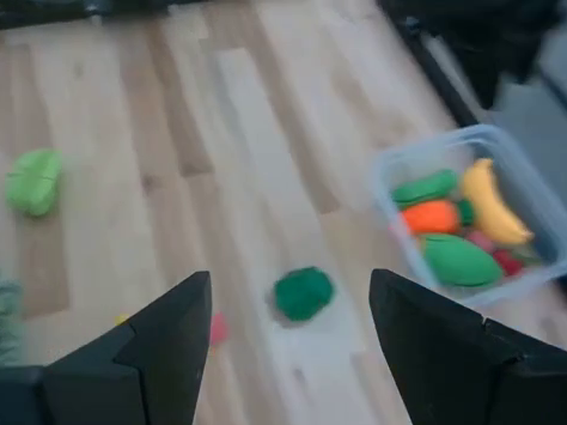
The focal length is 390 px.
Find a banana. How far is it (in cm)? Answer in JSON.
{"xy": [499, 223], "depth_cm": 40.2}
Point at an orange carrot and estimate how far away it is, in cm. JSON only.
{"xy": [430, 217], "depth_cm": 40.1}
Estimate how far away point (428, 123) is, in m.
0.502
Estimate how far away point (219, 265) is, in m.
0.399
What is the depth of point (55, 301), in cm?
37.0
